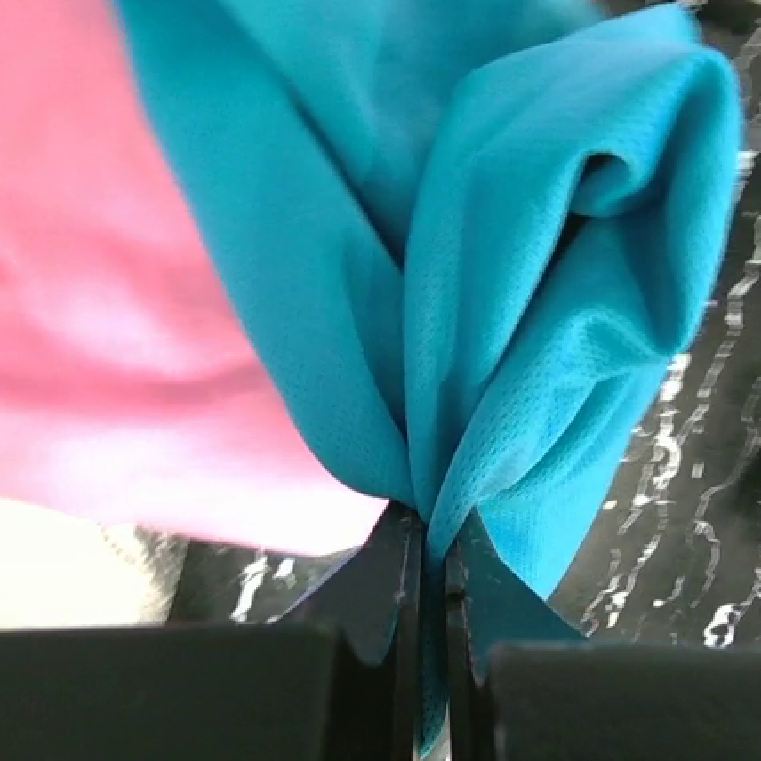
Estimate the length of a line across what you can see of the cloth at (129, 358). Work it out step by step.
Physical size ≈ 15.1 cm
Opposite edges: (129, 63), (129, 521)
Size in pixels = 521 - 63 = 458 px
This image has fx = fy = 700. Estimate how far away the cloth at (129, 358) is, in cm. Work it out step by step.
Depth = focal length · physical size / size in pixels = 700 · 15.1 / 458 = 23.1 cm
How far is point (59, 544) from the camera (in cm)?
30.9
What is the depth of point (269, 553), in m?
0.363
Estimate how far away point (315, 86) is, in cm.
18.1
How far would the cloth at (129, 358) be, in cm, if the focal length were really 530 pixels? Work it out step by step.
Depth = focal length · physical size / size in pixels = 530 · 15.1 / 458 = 17.5 cm
